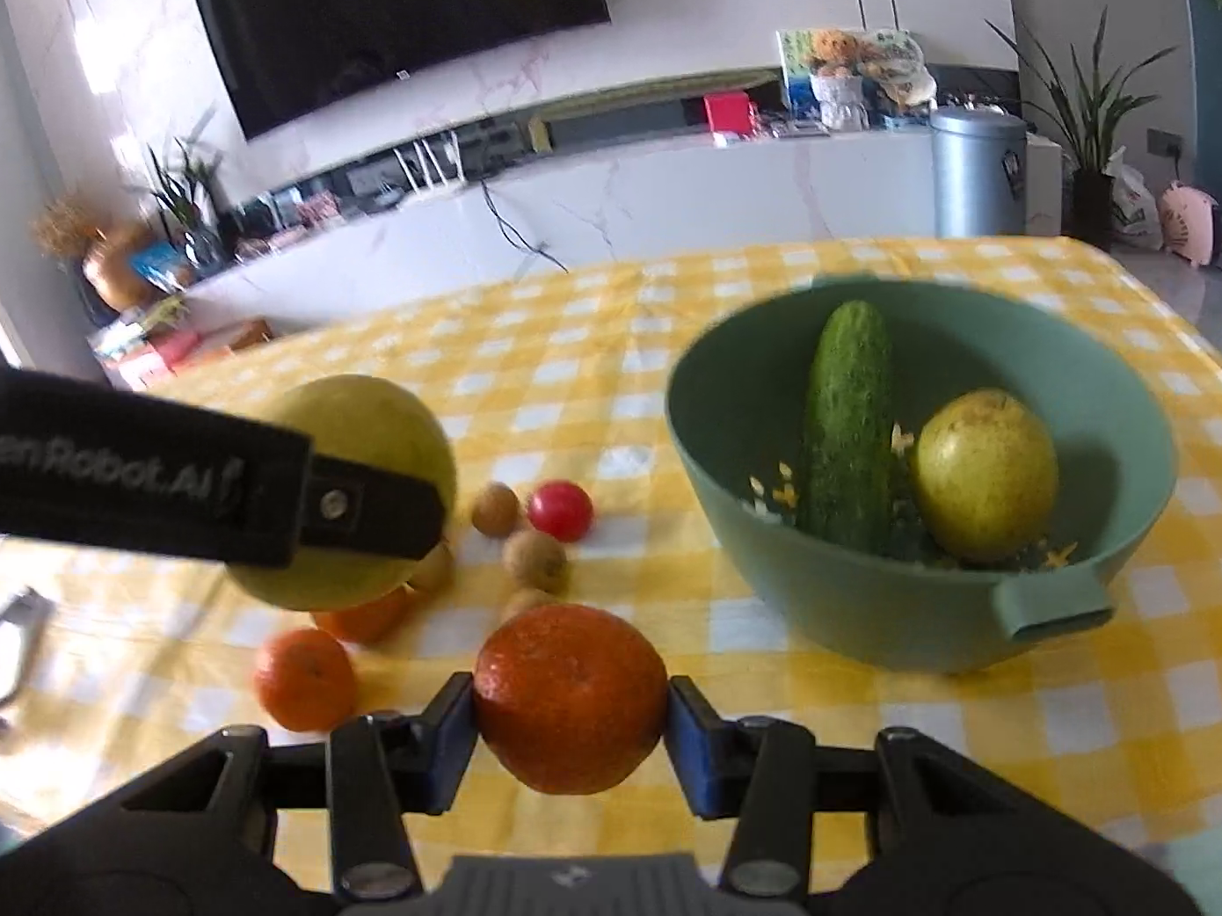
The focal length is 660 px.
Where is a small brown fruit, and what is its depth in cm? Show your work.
Location: (536, 562)
Edges: (503, 553), (567, 566)
Size in the image = √((567 − 503)² + (566 − 553)²) = 65 px
Actual size ≈ 2.8 cm
Distance = focal length × actual size ÷ size in the image = 660 × 2.8 ÷ 65 = 28.4 cm
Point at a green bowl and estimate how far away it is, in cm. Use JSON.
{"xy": [737, 391], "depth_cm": 27.8}
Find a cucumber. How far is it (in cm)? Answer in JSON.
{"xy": [844, 506], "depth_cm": 22.5}
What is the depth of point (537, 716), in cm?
12.6
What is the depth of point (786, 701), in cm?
22.3
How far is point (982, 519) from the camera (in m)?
0.209
